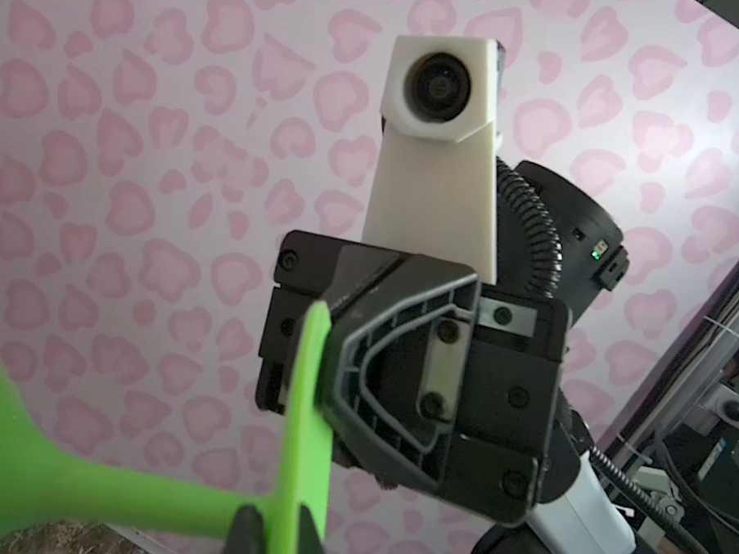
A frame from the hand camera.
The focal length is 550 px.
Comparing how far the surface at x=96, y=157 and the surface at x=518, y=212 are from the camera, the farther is the surface at x=96, y=157.
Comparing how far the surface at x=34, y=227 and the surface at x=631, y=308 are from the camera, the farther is the surface at x=631, y=308.
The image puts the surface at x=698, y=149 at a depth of 765 millimetres.
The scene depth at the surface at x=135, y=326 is 746 millimetres.
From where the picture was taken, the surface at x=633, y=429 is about 826 millimetres away.
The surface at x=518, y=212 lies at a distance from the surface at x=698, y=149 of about 623 millimetres.
